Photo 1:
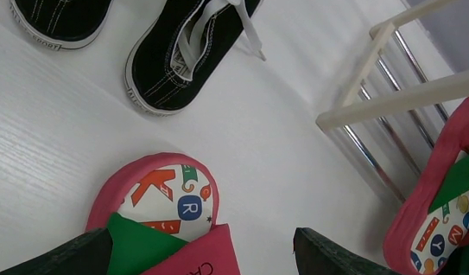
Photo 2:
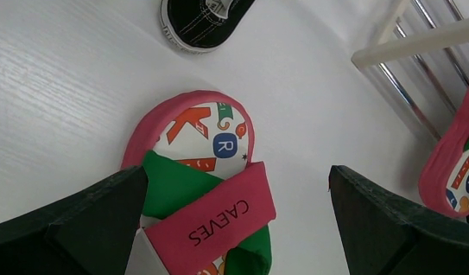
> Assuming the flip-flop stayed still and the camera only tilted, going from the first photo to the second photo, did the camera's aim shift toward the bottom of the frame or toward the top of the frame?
toward the bottom of the frame
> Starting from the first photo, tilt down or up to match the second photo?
down
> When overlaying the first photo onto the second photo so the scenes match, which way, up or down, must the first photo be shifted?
up
